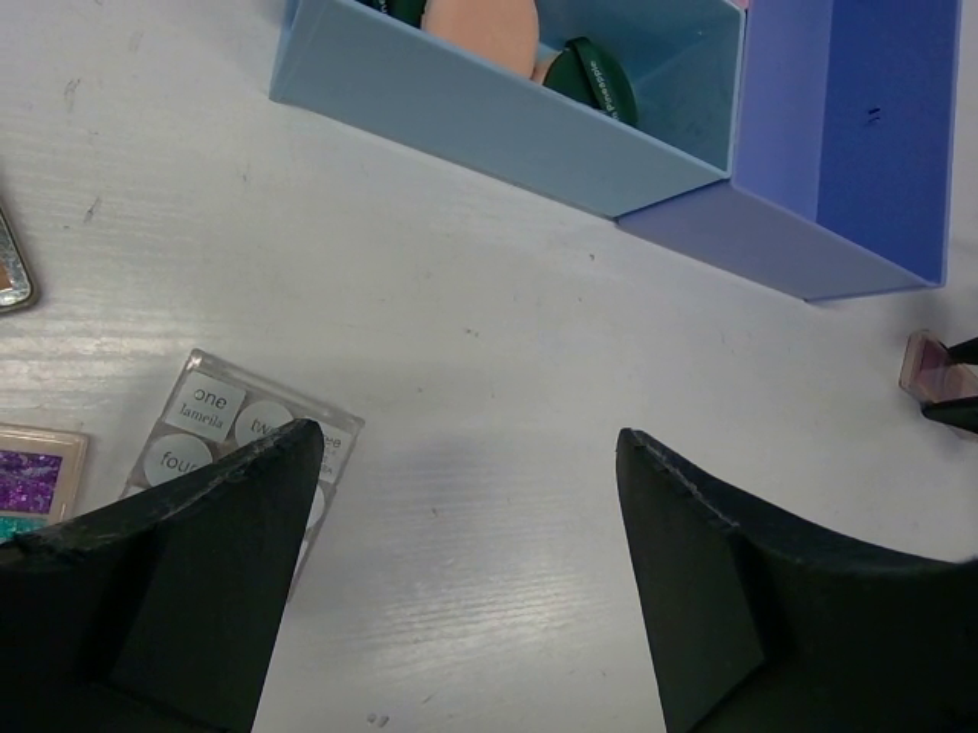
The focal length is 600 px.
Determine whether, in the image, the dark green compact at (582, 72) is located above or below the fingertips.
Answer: The dark green compact at (582, 72) appears above the fingertips in the image.
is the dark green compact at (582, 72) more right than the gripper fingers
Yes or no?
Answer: Yes
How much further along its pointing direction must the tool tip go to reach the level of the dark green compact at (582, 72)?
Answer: Around 7 in to go.
